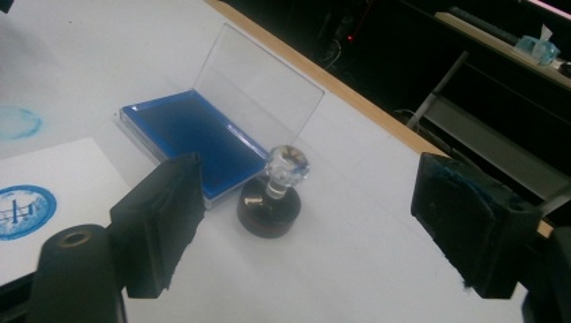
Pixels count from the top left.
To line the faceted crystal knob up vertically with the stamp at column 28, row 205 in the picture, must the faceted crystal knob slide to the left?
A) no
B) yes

B

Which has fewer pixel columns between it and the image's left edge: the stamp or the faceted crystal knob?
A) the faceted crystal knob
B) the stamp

B

